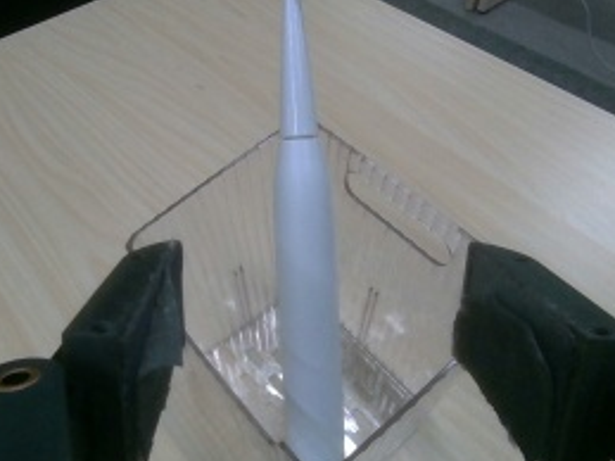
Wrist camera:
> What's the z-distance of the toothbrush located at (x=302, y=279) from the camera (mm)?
~199 millimetres
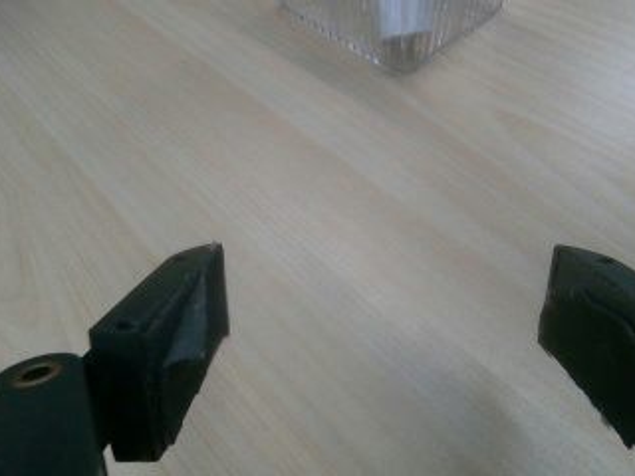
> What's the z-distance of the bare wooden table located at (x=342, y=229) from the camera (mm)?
~165 millimetres
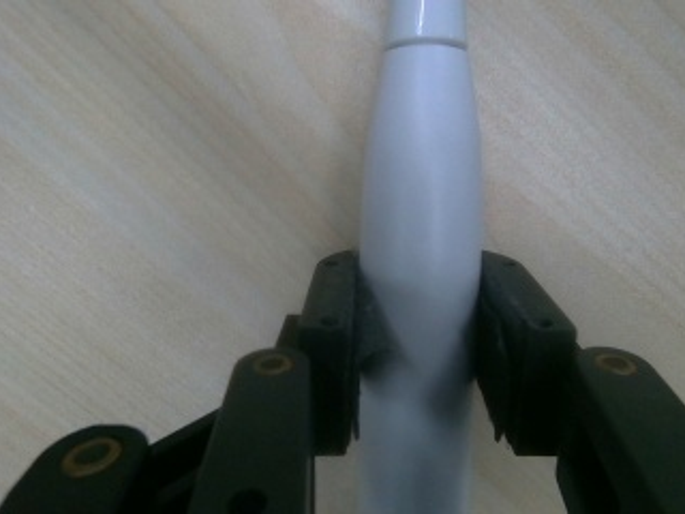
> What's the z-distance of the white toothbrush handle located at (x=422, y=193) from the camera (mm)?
~82 millimetres
